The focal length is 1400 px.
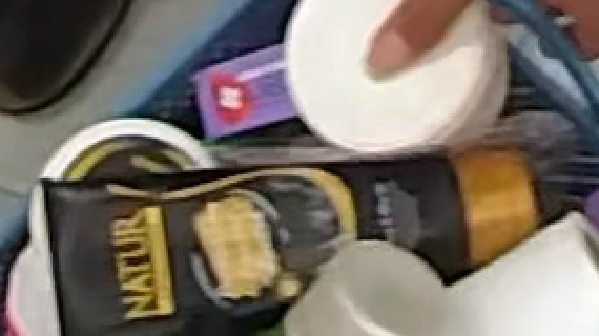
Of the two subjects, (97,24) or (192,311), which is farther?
(97,24)

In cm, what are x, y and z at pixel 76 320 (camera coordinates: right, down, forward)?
(-8.7, 5.9, 54.4)

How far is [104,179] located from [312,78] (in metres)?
0.092

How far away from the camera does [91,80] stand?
0.729m

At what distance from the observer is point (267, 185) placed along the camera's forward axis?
21.78 inches

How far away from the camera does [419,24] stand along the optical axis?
20.80 inches

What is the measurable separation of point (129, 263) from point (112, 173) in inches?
1.60

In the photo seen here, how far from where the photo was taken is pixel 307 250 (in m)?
0.545

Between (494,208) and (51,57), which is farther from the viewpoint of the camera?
(51,57)

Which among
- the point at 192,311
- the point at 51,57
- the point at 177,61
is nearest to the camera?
the point at 192,311

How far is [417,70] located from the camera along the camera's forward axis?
1.785 feet

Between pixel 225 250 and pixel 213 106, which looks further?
pixel 213 106

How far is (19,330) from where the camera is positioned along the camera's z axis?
22.40 inches

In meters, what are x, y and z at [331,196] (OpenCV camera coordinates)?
(0.012, 0.011, 0.547)

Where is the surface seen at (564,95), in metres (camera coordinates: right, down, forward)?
(0.109, -0.030, 0.582)

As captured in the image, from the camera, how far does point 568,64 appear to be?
0.569 metres

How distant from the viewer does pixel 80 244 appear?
554 mm

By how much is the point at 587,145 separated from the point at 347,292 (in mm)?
167

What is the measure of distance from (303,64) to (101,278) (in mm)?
117

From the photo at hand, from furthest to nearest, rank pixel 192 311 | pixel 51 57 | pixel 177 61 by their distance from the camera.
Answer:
pixel 51 57
pixel 177 61
pixel 192 311

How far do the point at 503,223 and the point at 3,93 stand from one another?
0.280 meters

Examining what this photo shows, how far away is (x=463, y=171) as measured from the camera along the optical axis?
1.818 ft

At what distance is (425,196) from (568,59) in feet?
0.272
